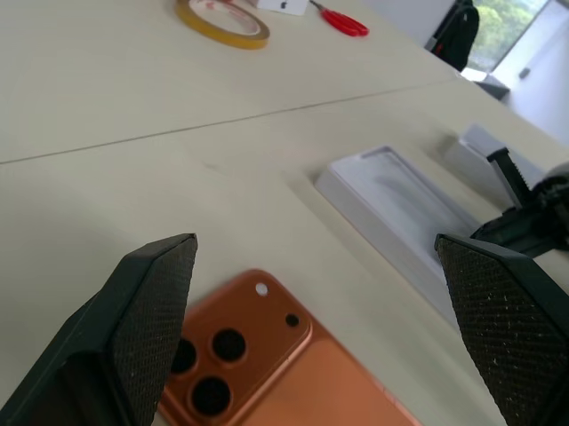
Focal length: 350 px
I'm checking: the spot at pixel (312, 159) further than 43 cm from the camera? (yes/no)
No.

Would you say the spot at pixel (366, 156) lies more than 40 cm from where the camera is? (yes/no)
No.

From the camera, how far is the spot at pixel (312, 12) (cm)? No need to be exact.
60 cm.

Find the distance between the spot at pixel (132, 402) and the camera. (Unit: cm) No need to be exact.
6 cm.

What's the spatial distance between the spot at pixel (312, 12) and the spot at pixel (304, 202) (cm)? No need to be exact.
49 cm.

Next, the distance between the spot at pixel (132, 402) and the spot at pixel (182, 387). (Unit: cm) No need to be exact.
7 cm.

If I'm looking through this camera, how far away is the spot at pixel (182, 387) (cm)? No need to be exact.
13 cm.

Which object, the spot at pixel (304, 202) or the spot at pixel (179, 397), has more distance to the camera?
The spot at pixel (304, 202).

